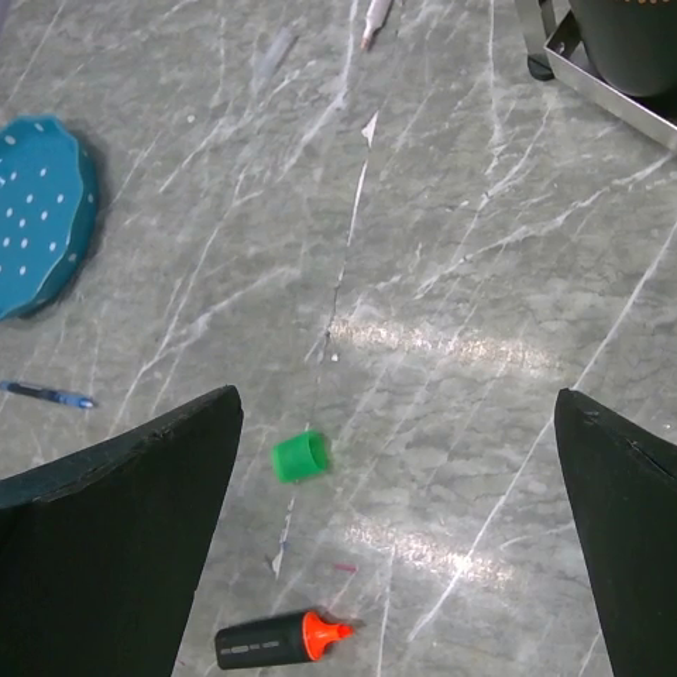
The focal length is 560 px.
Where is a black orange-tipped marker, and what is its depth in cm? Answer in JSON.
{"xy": [292, 638], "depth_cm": 32.5}
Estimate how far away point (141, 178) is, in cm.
47.2
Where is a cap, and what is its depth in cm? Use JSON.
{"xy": [298, 457], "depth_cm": 34.7}
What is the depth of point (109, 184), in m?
0.488
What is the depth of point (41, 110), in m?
0.551
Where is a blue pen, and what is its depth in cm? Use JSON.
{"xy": [66, 398], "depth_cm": 45.7}
